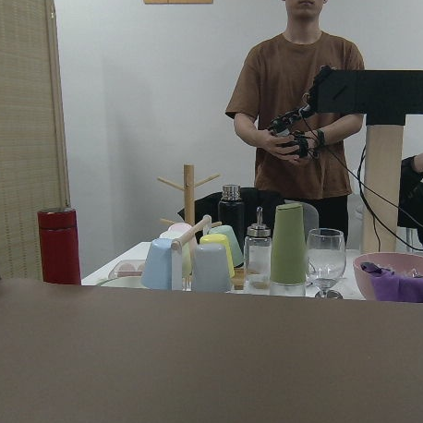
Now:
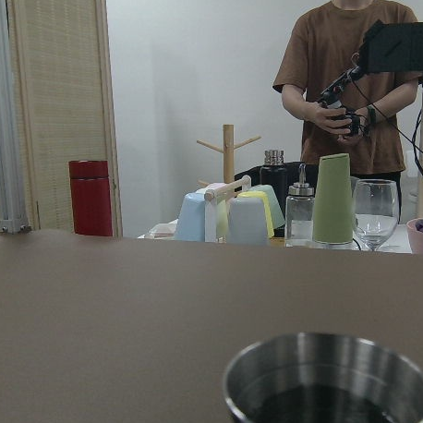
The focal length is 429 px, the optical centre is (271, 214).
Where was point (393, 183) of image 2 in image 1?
[340, 233]
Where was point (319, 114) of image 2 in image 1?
[269, 142]
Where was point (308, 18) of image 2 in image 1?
[260, 49]
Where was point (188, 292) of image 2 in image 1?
[165, 353]
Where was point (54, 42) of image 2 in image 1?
[5, 64]
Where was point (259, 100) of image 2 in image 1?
[212, 117]
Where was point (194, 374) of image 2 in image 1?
out of view
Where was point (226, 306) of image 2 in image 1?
[200, 367]
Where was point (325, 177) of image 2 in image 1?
[281, 226]
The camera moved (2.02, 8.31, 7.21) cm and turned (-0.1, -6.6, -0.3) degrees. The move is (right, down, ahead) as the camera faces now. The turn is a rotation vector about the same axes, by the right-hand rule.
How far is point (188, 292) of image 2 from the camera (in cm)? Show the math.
In image 1: (165, 353)
Lens distortion: small
Without the rotation = (165, 353) rotated by (0.1, 6.6, 0.3) degrees = (216, 349)
Shift in y = 349 - 292 = 57 px
Pixels from centre = 349 - 214 = 135 px
Depth = (focal length * move down - pixels from centre * move ahead) / shift = (429 * 8.31 - 135 * 7.21) / 57 = (3564.99 - 973.35) / 57 = 2591.64 / 57 = 45.5 cm
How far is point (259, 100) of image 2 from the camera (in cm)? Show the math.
In image 1: (212, 117)
Lens distortion: small
Without the rotation = (212, 117) rotated by (0.1, 6.6, 0.3) degrees = (262, 117)
Shift in y = 117 - 100 = 17 px
Pixels from centre = 117 - 214 = -97 px
Depth = (focal length * move down - pixels from centre * move ahead) / shift = (429 * 8.31 - (-97) * 7.21) / 17 = (3564.99 - (-699.37)) / 17 = 4264.36 / 17 = 250.8 cm
